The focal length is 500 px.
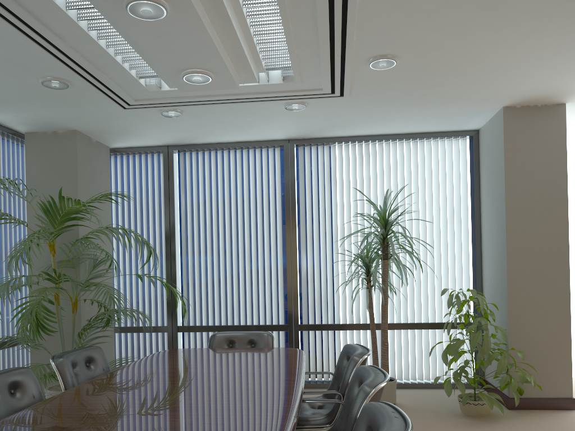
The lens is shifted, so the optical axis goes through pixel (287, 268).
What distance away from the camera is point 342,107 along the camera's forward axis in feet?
16.0

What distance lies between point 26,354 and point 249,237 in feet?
9.60

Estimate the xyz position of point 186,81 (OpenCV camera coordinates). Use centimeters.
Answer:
(-72, -134, 354)

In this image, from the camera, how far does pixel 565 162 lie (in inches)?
193

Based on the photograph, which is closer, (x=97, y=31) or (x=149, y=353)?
(x=97, y=31)

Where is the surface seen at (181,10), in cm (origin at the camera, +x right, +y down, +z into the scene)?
(-56, -137, 263)

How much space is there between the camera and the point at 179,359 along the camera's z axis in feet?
13.3

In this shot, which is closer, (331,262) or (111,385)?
(111,385)

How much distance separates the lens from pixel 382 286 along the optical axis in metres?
5.09

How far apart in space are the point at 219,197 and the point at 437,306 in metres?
3.01

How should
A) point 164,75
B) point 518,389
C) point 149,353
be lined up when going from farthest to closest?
point 149,353 → point 518,389 → point 164,75

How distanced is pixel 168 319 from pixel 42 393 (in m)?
2.86

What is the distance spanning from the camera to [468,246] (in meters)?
5.91

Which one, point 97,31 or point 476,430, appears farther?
point 476,430

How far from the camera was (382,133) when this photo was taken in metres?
5.88

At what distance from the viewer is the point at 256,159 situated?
6.19 metres

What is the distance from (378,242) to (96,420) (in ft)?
12.1

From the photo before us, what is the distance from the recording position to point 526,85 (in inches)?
173

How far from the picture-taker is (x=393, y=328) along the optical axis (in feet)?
19.5

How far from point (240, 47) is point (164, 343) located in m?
4.12

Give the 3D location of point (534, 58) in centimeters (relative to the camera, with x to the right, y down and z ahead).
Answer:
(190, -161, 381)

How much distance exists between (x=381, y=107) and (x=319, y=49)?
1516mm

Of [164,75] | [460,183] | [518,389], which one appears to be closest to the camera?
[164,75]
